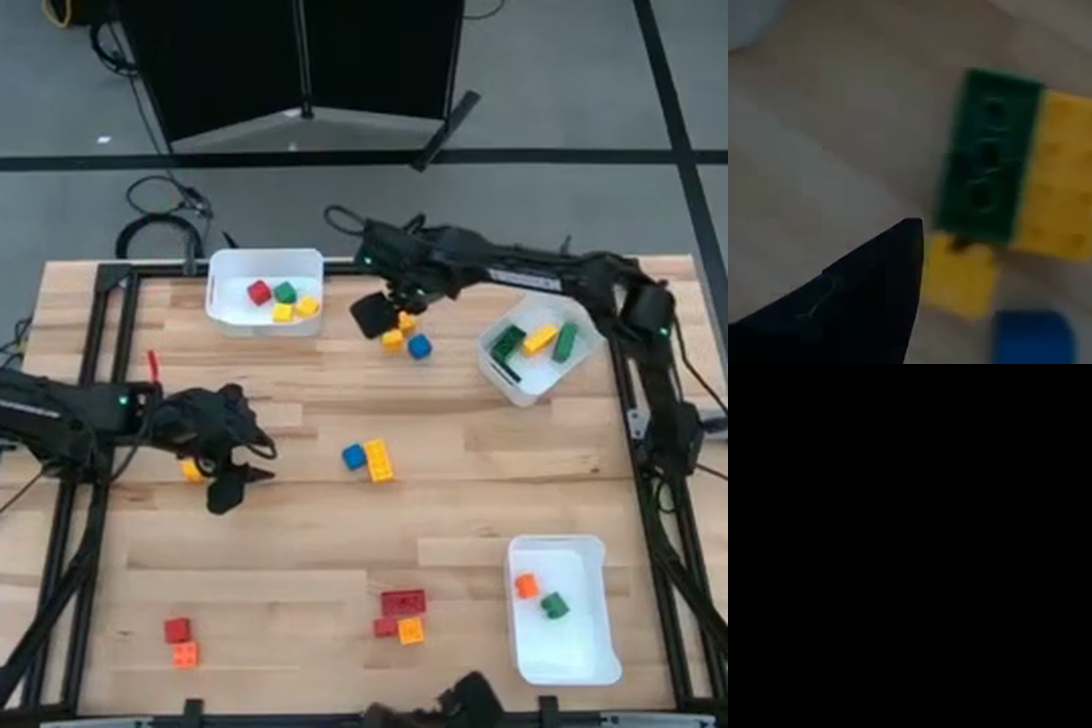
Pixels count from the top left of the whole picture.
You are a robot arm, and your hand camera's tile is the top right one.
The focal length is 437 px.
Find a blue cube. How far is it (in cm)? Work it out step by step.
Position in the image: (1033, 340)
Opposite edges: (993, 355), (1075, 355)
Size in the image = 1075 - 993 = 82 px
Physical size: about 3.1 cm
Depth = focal length * physical size / size in the image = 437 * 3.1 / 82 = 16.5 cm
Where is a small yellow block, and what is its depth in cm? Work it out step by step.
Position in the image: (960, 278)
Opposite edges: (953, 314), (962, 249)
Size in the image = sqrt((962 - 953)^2 + (314 - 249)^2) = 66 px
Physical size: about 2.4 cm
Depth = focal length * physical size / size in the image = 437 * 2.4 / 66 = 15.9 cm
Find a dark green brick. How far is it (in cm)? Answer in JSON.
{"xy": [989, 159], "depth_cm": 17.1}
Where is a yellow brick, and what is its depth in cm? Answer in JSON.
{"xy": [1079, 176], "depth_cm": 17.0}
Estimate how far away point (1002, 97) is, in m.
0.171
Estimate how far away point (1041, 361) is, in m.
0.161
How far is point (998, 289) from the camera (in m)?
0.192
